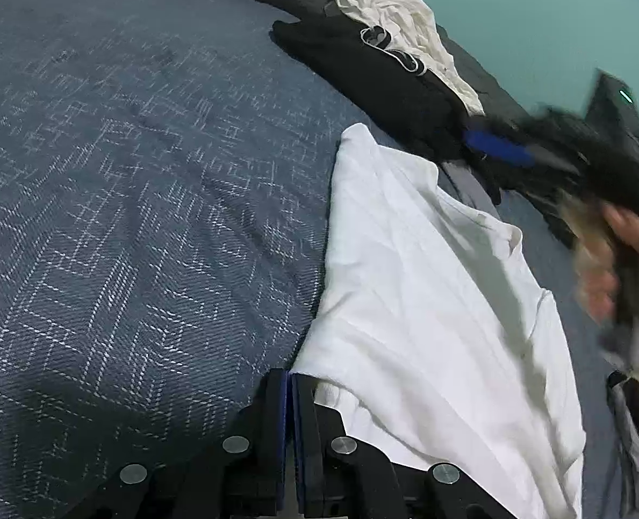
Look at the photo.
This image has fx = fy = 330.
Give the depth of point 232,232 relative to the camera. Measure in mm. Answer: Around 138mm.
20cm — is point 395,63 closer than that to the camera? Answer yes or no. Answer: no
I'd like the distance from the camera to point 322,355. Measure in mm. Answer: Close to 127mm.
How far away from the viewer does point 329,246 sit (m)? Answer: About 0.168m.
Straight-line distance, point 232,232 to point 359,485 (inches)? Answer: Just about 4.3in.
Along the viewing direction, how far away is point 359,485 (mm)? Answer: About 58mm.
